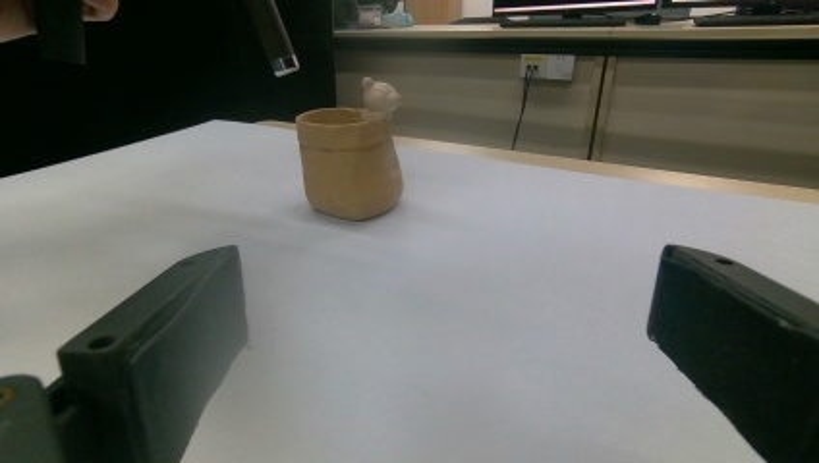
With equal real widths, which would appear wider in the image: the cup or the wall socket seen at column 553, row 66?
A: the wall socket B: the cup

B

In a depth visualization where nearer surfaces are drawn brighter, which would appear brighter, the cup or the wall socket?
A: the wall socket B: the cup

B

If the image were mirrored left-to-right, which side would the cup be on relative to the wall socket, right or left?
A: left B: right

B

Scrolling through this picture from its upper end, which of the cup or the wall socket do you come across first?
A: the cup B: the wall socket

B

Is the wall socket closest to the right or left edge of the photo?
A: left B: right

B

